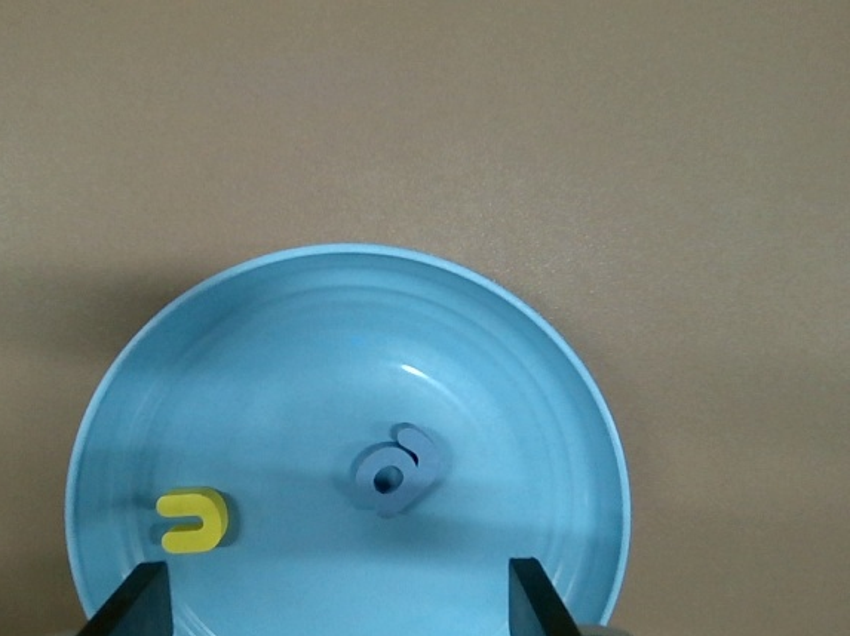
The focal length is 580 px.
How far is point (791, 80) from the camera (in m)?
0.208
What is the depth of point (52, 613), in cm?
22.9
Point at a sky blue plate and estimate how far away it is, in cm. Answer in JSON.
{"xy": [524, 358], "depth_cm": 20.5}
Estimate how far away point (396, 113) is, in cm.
20.8
